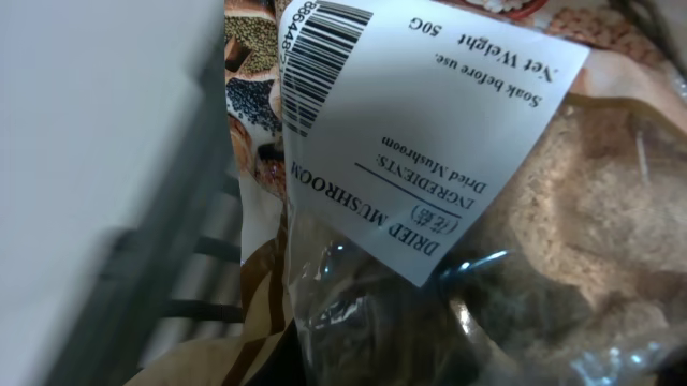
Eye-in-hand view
Input: Estimate the distance from the camera to pixel x=2, y=161. Answer in cm. No need to be exact.
Output: ~18 cm
